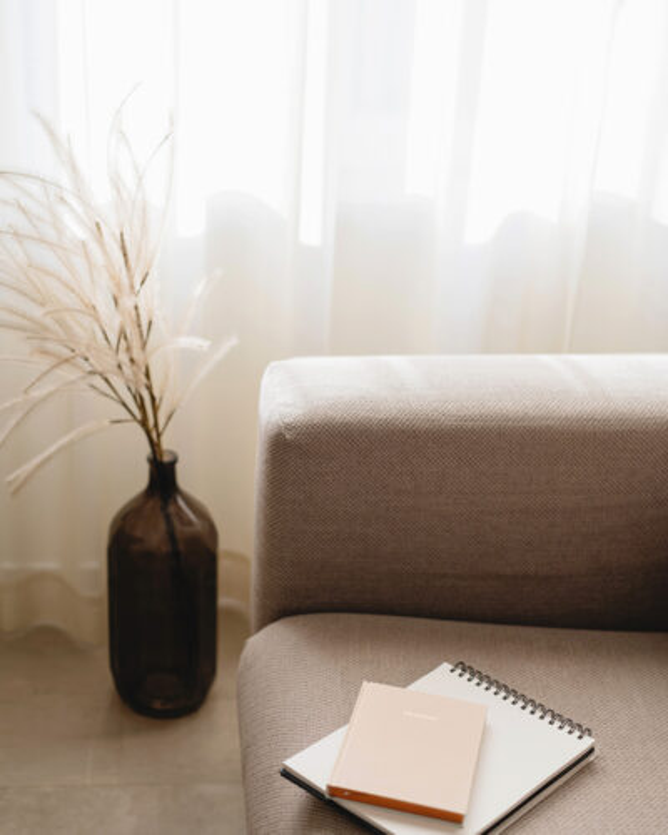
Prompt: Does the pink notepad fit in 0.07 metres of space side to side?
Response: No

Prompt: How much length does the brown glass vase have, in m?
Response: 0.38 metres

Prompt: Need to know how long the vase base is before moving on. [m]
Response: 0.12 metres

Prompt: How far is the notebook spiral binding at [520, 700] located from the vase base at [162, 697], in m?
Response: 0.74 metres

